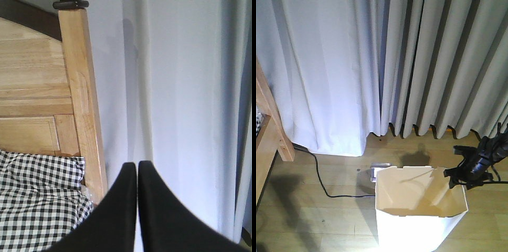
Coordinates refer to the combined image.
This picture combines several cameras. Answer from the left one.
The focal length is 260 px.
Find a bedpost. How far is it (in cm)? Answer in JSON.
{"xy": [86, 105], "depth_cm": 75.8}
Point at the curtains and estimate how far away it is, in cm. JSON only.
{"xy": [193, 105], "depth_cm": 85.1}
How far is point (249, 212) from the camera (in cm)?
113.5
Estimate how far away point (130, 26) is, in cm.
80.2
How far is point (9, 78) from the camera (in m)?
0.759
